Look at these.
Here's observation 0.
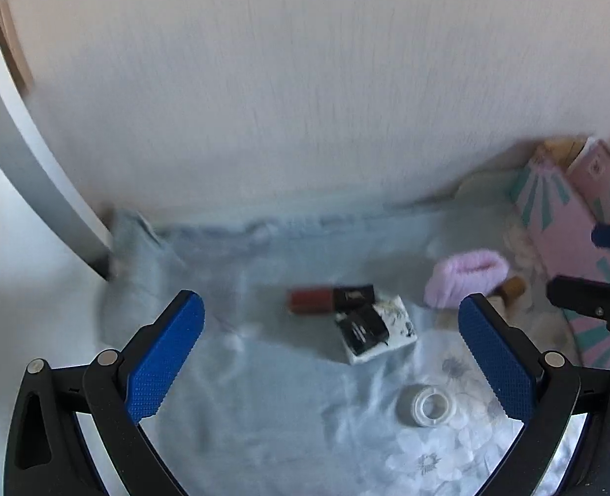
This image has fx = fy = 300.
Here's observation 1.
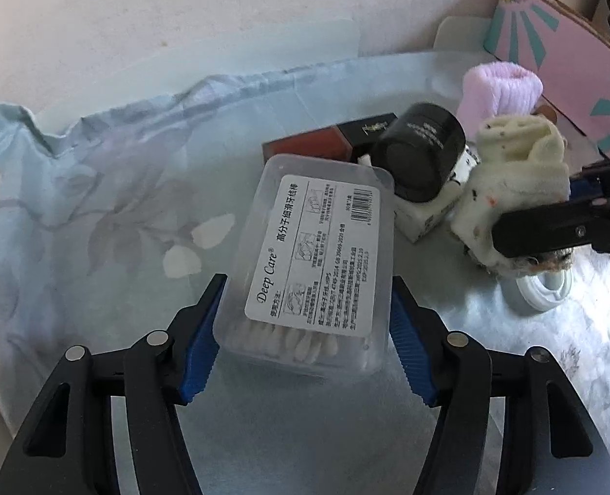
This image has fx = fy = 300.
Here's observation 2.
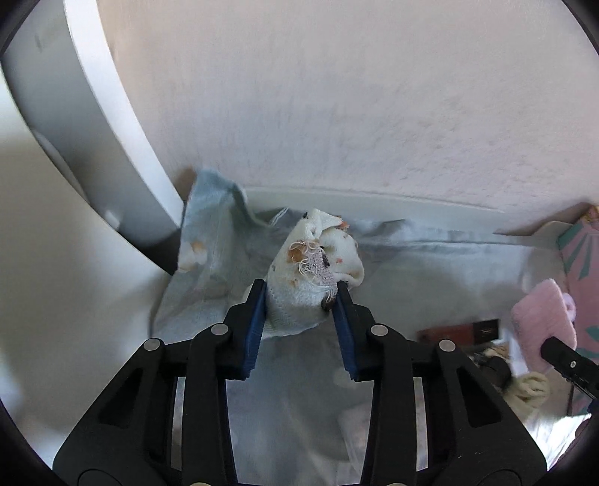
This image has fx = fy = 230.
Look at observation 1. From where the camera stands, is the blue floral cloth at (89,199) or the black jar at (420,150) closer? The closer one is the black jar.
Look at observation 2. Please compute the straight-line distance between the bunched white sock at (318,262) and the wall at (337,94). I get 102 millimetres.
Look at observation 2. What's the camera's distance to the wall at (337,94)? It's about 123 millimetres away.
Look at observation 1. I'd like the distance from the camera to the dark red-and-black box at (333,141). I'd say 151 millimetres.
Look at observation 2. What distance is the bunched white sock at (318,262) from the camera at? 116 millimetres, roughly.
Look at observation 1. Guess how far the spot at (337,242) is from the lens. The camera is 102 millimetres from the spot at (337,242).
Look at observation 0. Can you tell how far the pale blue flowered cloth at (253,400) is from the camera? 257 millimetres or so.
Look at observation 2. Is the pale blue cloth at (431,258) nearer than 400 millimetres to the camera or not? yes
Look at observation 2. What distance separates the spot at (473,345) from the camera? Roughly 125 millimetres from the viewpoint.
